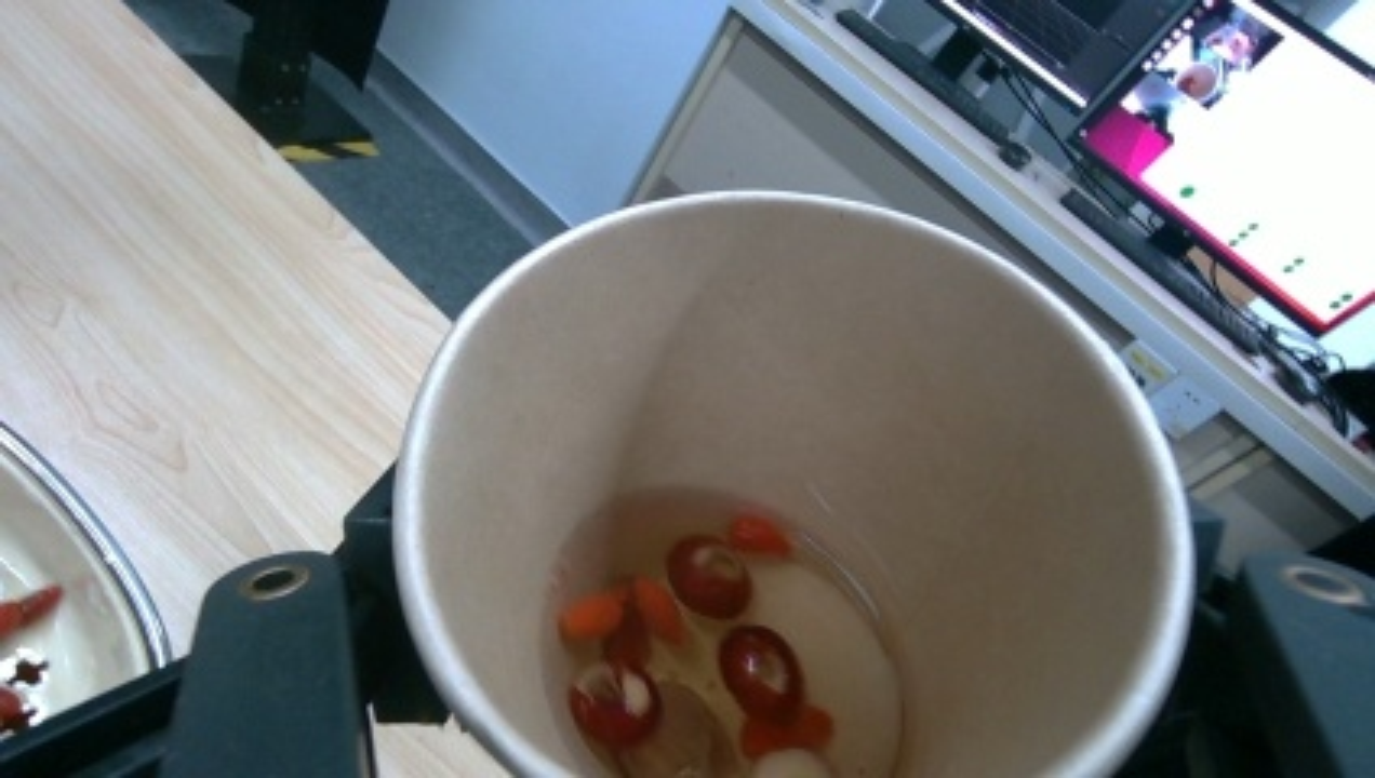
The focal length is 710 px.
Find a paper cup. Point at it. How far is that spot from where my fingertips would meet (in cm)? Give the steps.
Where the fingertips would meet: pixel (741, 430), depth ~ 11.2 cm
Paper cup: pixel (779, 471), depth ~ 13.0 cm
Ahead = object depth - fingertip depth = 13.0 - 11.2 = 1.8 cm
Right of the fingertips ~ 0.9 cm
Down from the fingertips ~ 0.9 cm
Straight-line distance = sqrt(ahead**2 + right**2 + down**2) = sqrt(1.8**2 + 0.9**2 + 0.9**2) = 2.2 cm
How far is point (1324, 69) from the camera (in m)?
1.25
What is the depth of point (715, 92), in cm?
143.8
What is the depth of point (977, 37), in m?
1.55
